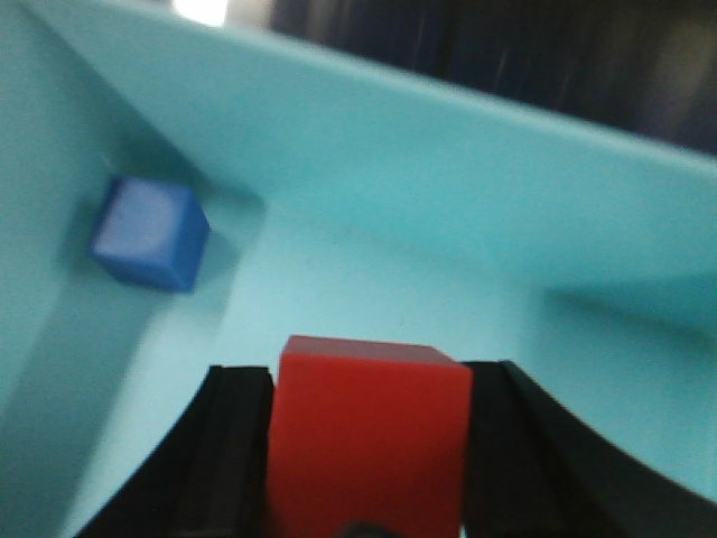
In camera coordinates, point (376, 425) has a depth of 3.6 in.
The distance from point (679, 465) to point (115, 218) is 10.2 in.
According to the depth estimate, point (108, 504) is 2.9 in from the camera.
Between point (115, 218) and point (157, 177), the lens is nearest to point (115, 218).
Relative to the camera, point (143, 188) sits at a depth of 9.1 in.
